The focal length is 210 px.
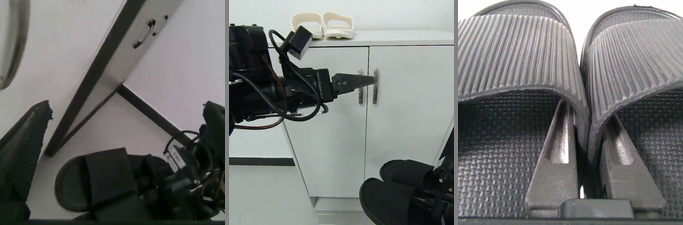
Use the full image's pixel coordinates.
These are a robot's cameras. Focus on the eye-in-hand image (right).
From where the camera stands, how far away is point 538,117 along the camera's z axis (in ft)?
0.38

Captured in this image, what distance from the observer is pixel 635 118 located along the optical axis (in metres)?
0.11

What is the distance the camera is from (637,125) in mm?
114

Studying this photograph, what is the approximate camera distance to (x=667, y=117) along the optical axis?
0.12 m

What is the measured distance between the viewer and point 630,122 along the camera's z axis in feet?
0.37

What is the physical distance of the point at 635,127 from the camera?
0.12 meters

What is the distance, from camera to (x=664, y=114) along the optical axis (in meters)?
0.12
